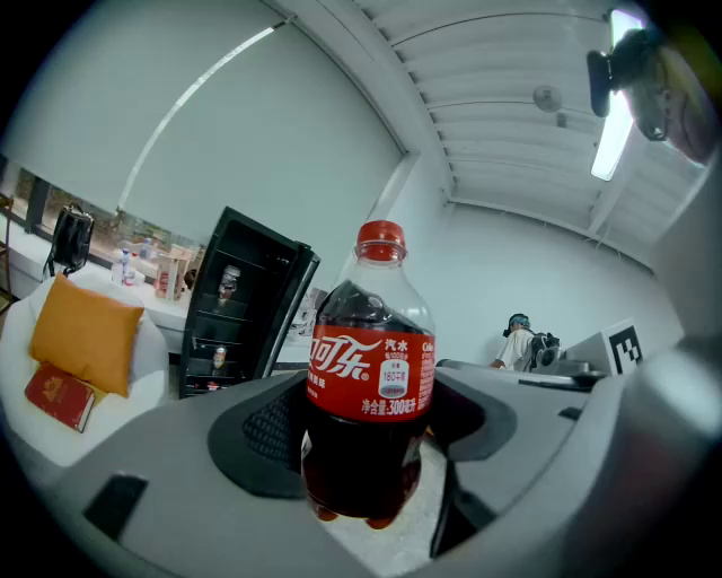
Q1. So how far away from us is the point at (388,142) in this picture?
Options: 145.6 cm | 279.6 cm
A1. 145.6 cm

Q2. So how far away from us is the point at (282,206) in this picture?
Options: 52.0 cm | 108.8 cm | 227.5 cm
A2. 108.8 cm

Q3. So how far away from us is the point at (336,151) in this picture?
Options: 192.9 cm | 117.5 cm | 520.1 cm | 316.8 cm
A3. 117.5 cm

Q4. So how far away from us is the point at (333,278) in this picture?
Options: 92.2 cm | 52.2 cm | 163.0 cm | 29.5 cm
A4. 163.0 cm

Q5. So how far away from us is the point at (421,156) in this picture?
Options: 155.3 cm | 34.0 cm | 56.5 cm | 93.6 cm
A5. 155.3 cm

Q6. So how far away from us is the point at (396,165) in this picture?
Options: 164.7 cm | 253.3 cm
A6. 164.7 cm

